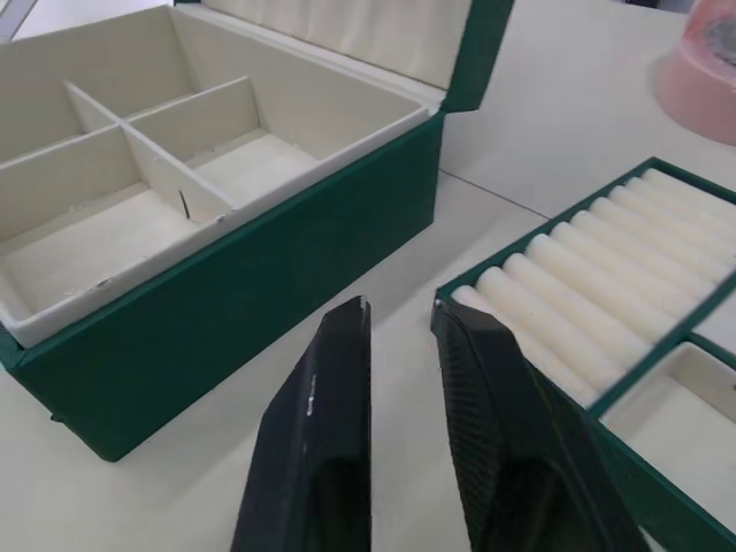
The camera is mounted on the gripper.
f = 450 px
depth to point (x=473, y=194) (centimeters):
24.3
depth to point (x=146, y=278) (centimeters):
12.0
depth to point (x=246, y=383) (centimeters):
16.6
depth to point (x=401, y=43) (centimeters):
20.9
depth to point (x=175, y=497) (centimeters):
13.8
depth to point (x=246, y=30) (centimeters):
25.5
